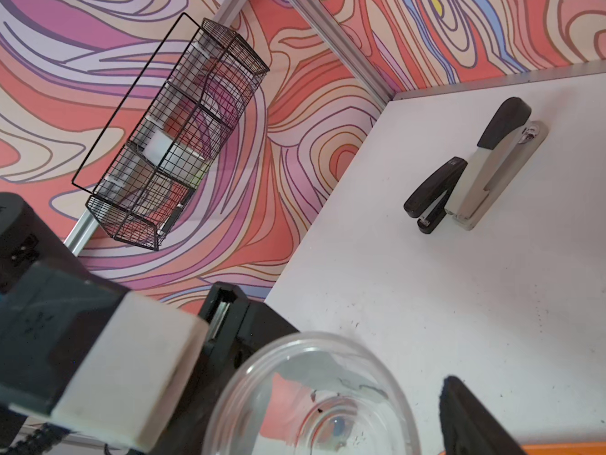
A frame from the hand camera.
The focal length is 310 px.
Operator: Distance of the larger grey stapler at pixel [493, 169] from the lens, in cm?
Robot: 34.9 cm
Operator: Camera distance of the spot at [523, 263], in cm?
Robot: 29.6 cm
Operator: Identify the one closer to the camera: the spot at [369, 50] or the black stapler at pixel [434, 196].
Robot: the black stapler at pixel [434, 196]
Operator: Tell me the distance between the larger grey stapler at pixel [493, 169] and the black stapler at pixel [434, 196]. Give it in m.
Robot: 0.077 m
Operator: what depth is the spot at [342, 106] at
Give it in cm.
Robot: 74.1 cm
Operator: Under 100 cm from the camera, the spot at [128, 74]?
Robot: yes
